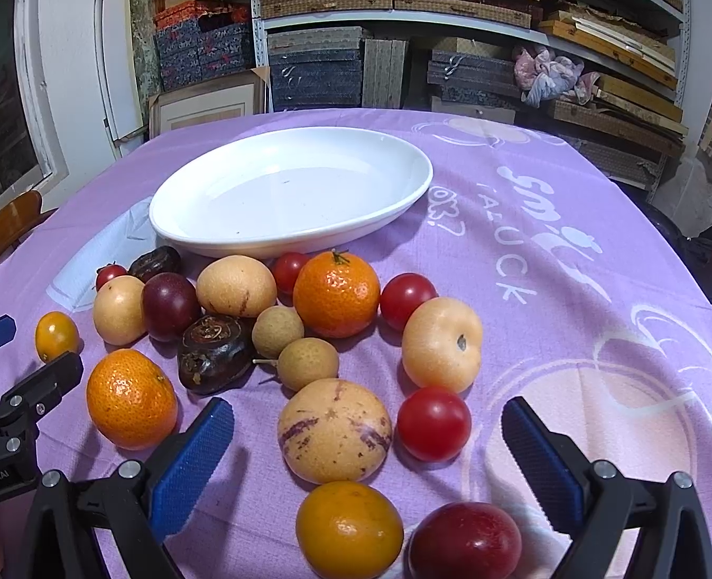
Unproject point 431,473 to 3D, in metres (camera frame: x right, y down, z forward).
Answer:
(0.032, 0.079, 0.121)

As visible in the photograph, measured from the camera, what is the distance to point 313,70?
3.751 ft

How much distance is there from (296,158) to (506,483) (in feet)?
1.205

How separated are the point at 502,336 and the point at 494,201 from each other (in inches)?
6.47

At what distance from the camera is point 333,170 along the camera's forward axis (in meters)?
0.330

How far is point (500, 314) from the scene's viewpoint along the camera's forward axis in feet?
0.610

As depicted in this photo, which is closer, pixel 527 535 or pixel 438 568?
pixel 438 568

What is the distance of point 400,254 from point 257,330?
0.385 feet

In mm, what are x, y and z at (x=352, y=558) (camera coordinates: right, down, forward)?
(-2, 82, 74)

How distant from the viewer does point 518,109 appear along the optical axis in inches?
42.06

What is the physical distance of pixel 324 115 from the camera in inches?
21.94

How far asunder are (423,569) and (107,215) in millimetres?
478

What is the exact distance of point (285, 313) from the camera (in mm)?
160

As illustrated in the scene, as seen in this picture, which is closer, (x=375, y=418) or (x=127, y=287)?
(x=375, y=418)

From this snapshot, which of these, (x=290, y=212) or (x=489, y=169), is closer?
(x=290, y=212)

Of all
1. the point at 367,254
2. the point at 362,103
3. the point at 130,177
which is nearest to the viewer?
the point at 367,254

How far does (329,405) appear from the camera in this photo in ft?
0.366

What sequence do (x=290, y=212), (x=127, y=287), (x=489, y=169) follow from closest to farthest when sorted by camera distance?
(x=127, y=287) < (x=290, y=212) < (x=489, y=169)

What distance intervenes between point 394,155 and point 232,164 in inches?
7.21

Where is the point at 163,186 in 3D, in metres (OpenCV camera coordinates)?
(-0.189, -0.104, 0.268)

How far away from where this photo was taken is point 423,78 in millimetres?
1193

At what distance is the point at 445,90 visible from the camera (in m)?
1.096

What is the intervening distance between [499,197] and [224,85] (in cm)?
135.8
